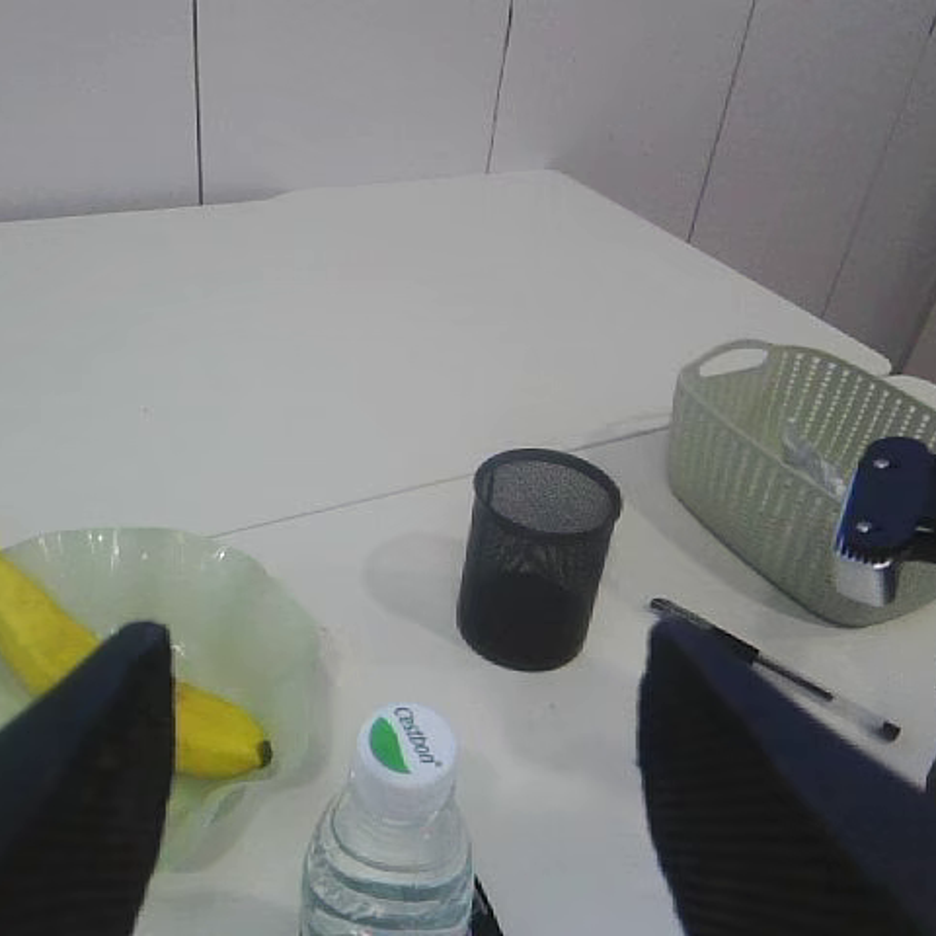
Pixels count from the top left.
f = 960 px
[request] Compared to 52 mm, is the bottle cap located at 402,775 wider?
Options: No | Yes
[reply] No
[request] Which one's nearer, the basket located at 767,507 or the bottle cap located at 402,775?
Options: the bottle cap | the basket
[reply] the bottle cap
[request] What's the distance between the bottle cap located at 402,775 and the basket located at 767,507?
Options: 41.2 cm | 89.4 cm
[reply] 41.2 cm
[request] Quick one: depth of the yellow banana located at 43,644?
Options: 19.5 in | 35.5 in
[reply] 19.5 in
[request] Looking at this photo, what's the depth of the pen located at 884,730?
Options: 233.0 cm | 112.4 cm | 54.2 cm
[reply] 54.2 cm
